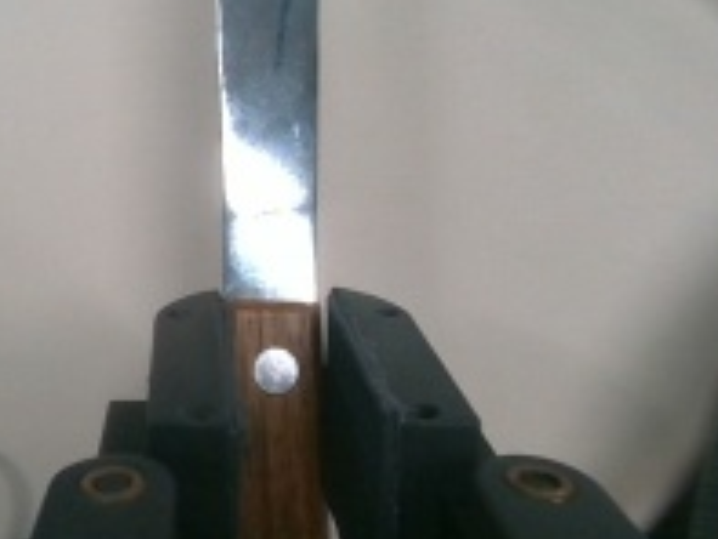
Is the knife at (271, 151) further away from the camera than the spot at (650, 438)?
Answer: Nope
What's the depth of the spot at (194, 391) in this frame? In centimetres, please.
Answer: Approximately 7.7 centimeters
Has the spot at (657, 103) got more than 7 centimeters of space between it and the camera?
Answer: Yep
